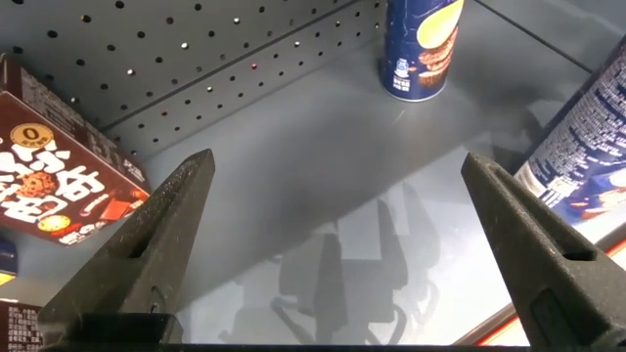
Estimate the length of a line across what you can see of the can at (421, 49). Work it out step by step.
True size: about 5.6 cm
Edges: (385, 46), (452, 52)
Size in the image = sqrt((452 - 385)^2 + (52 - 46)^2) = 67 px
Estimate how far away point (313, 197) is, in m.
0.286
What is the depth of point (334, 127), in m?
0.319
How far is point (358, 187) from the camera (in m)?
0.285
